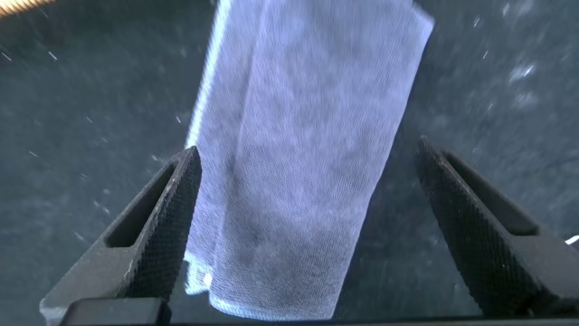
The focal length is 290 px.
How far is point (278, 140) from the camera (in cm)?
14.4
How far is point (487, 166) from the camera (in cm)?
17.3
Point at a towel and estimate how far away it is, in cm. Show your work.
Location: (311, 108)
Endpoints: (190, 127), (382, 171)
Apparent size = sqrt((382 - 190)**2 + (171 - 127)**2) = 197 px
Physical size ~ 10.6 cm
Depth = focal length * physical size / apparent size = 290 * 10.6 / 197 = 15.6 cm
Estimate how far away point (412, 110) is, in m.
0.165
